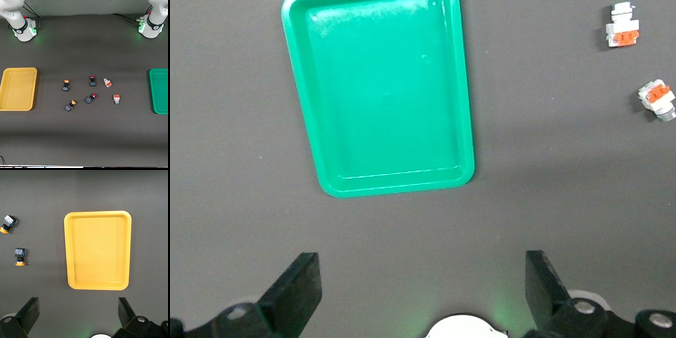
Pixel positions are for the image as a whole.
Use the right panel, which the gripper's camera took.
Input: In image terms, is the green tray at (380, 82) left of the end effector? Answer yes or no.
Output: Yes
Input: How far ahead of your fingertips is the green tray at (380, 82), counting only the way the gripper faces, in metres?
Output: Around 0.419 m
